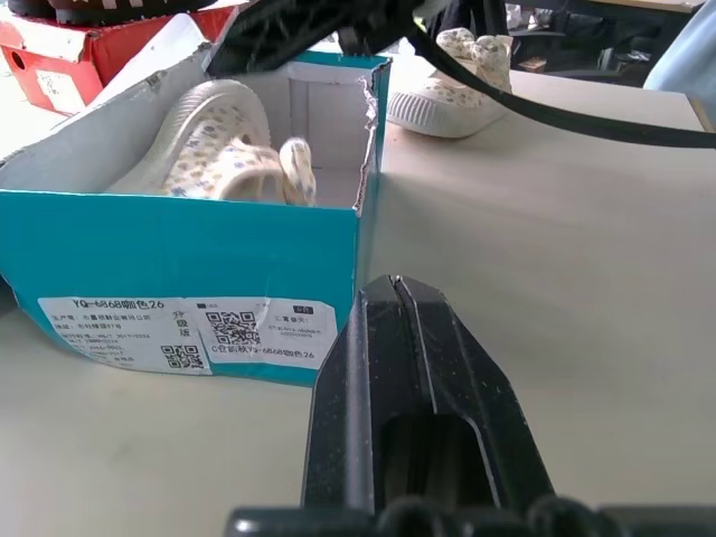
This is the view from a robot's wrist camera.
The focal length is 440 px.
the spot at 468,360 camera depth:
0.07m
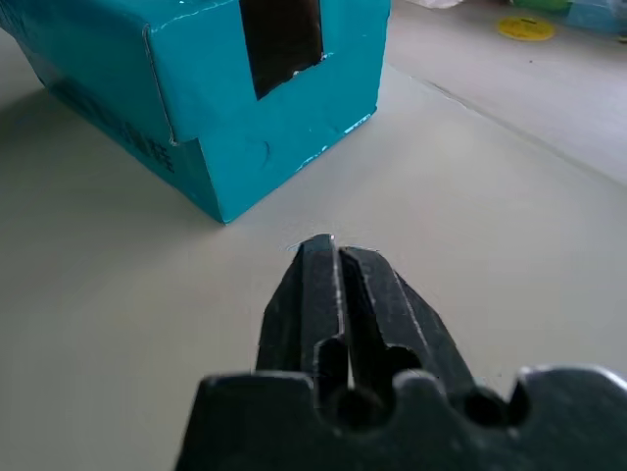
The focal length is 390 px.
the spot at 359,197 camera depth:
0.21m
